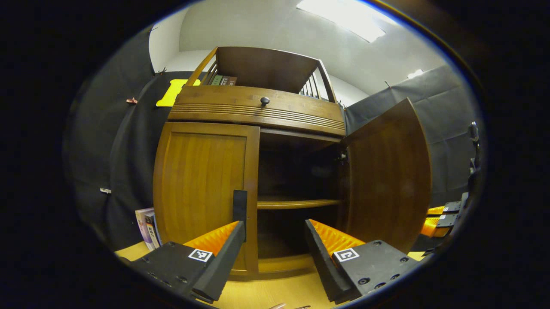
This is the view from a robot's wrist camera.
Point [206, 173] or point [354, 111], which one's closer?
A) point [206, 173] B) point [354, 111]
A
What is the depth value of point [322, 239]?
A) 34.9 cm B) 22.5 cm C) 14.6 cm D) 9.4 cm
D
I'm wondering how far point [206, 173] is from point [314, 140].
A) 24.8 cm B) 34.9 cm C) 17.7 cm D) 49.1 cm
B
Tell me how far into the scene point [325, 109] sits, measured from the camera.
A) 23.0 cm B) 43.1 cm
B
Give me the depth of point [170, 152].
A) 29.1 cm B) 15.4 cm C) 55.2 cm D) 8.1 cm
A
How far apart, point to point, are point [252, 137] and point [322, 239]?
A) 145.1 cm B) 66.9 cm C) 30.8 cm
C
